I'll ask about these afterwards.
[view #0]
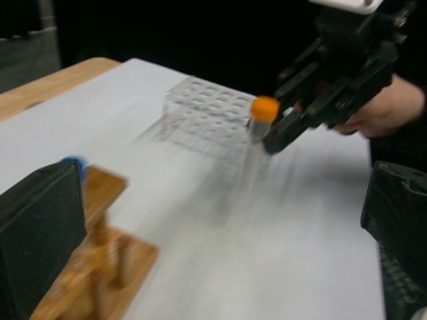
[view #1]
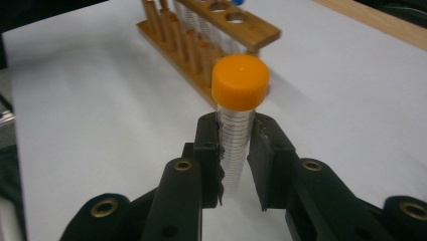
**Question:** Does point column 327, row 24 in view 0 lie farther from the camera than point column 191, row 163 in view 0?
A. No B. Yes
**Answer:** A.

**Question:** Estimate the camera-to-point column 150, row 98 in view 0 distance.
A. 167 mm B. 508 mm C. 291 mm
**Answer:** B.

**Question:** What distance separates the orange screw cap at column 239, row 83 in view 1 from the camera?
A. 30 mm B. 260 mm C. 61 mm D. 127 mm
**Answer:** C.

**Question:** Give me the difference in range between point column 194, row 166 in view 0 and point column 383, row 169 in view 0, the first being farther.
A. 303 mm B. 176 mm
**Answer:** A.

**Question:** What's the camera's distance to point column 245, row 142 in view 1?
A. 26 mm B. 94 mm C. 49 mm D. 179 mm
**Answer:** B.

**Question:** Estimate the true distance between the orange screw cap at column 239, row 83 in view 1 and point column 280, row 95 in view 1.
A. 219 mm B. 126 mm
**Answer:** A.

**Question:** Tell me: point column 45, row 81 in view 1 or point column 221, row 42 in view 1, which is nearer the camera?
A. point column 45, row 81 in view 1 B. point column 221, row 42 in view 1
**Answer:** B.

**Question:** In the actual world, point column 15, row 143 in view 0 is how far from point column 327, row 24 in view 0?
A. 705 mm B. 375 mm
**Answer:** B.

